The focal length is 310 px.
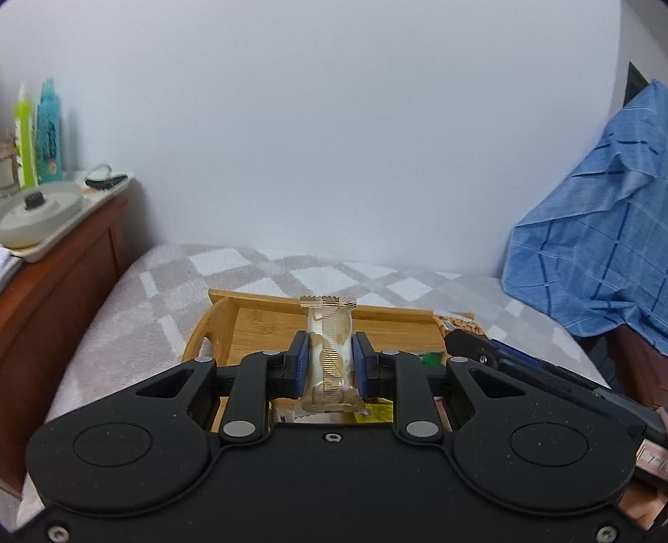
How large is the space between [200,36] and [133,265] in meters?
0.416

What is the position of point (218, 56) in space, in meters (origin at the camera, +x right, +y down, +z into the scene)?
(-0.190, -0.353, 0.400)

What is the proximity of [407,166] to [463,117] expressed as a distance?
0.150 m

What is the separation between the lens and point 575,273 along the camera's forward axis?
0.606 m

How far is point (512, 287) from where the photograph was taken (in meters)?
0.622

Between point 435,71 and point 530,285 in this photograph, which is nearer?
point 435,71

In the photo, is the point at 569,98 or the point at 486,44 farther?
the point at 569,98

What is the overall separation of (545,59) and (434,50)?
10.74 inches

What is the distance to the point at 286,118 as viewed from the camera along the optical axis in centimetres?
47.9

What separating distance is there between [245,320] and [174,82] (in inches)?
16.39

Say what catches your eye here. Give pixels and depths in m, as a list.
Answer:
- slim white-and-gold snack packet (330,355): 0.131 m
- bamboo tray (233,330): 0.361 m
- checked bed blanket (137,300): 0.393 m

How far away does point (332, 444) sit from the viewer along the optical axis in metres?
0.058

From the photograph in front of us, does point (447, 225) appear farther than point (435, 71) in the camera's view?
Yes

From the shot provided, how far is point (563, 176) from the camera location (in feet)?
1.893

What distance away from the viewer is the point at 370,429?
6.3cm

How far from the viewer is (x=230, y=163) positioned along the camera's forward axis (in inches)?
20.07

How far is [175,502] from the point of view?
0.124ft

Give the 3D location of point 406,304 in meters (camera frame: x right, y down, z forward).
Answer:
(0.119, 0.054, 0.501)
